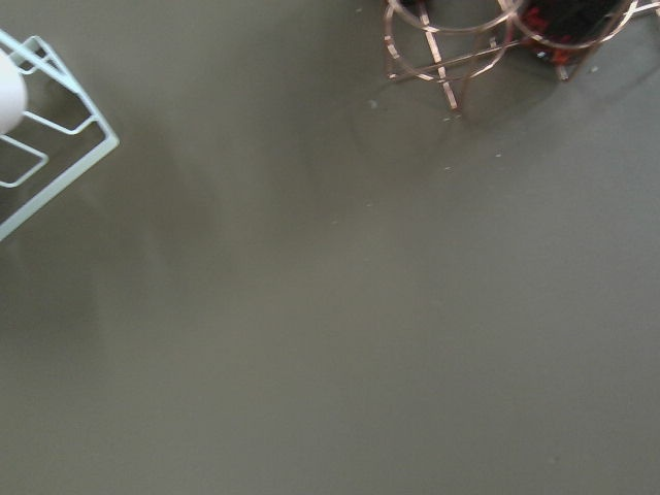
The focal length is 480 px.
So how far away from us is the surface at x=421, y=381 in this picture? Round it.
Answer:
0.36 m.
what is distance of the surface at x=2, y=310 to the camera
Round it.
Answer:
0.42 m.
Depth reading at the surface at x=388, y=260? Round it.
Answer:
0.38 m.
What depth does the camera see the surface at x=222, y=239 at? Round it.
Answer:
0.40 m.
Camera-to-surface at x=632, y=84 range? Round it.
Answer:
0.38 m.
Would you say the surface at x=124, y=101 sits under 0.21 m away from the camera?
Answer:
No.
